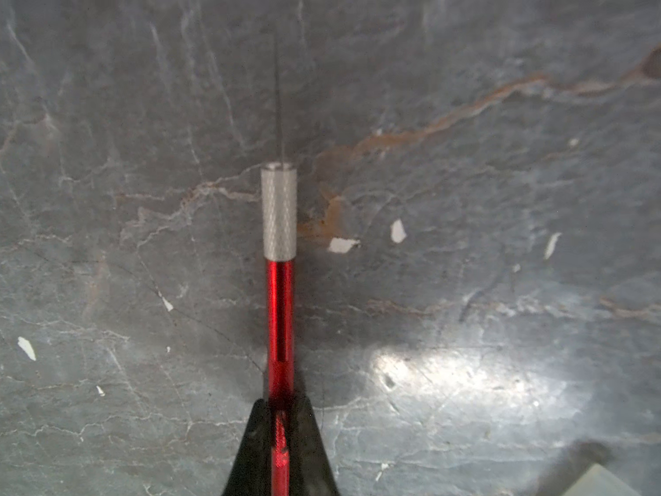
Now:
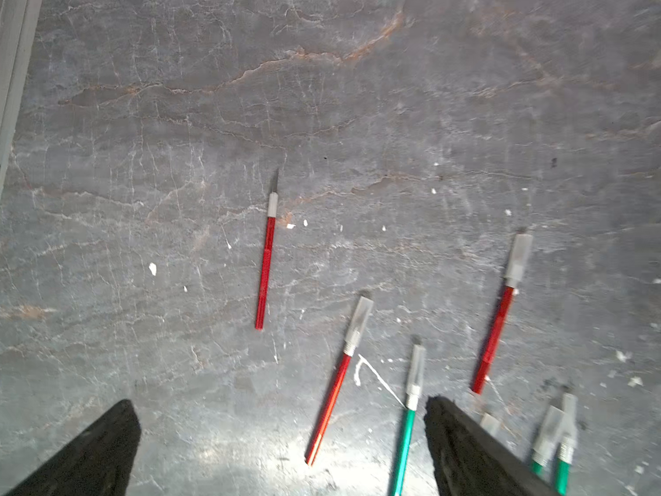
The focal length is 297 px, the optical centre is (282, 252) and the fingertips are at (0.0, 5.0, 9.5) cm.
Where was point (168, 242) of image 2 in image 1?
[32, 293]
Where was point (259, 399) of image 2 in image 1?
out of view
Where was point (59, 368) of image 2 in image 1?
out of view
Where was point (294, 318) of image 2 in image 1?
[359, 477]
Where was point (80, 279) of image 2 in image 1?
out of view
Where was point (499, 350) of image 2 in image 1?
out of view
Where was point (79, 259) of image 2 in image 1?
out of view
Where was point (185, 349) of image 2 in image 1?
[135, 488]
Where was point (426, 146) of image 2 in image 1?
out of view
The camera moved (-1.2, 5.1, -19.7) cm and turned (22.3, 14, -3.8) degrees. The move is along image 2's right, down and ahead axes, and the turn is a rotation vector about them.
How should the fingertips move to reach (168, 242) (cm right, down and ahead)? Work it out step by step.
In image 1: (32, 293)
Lens distortion: small
Corrected for the turn = (32, 293) rotated by (-22.3, -14, 3.8) degrees = (-201, 434)
Disparity in x = -201 - 168 = -369 px
Pixels from centre = -201 - 282 = -483 px
Depth = (focal length * move right - pixels from centre * move ahead) / disparity = (297 * (-1.2) - (-483) * (-19.7)) / (-369) = (-356.4 - 9515.1) / (-369) = -9871.5 / (-369) = 26.8 cm
Right of the camera = (x - centre x) * depth / focal length = (168 - 282) * 26.8 / 297 = -10.3 cm
Down from the camera = (y - centre y) * depth / focal length = (242 - 252) * 26.8 / 297 = -0.9 cm
Offset = (right, down, depth) - fingertips = (-10.3, -0.9, 26.8) - (0.0, 5.0, 9.5) = (-10.3, -5.9, 17.3) cm
Between the fingers? no
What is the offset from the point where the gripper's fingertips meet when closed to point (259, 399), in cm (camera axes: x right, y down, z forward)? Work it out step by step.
In image 1: out of view, so can't triangulate
Depth ~ 26.1 cm
Right of the camera ~ -2.0 cm
Down from the camera ~ 12.2 cm
Offset = (right, down, depth) - fingertips = (-2.0, 12.2, 26.1) - (0.0, 5.0, 9.5) = (-2.0, 7.2, 16.6) cm
Between the fingers? no
